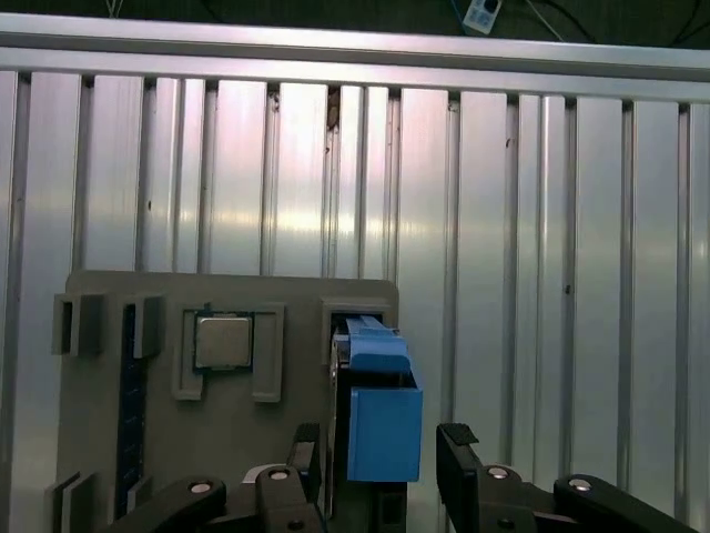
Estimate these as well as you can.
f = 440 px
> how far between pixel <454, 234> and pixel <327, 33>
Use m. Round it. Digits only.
0.16
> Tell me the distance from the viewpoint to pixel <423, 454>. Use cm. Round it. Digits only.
28
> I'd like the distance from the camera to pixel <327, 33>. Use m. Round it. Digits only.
0.29
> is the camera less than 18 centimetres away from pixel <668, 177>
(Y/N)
N
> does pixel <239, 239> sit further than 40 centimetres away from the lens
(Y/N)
N
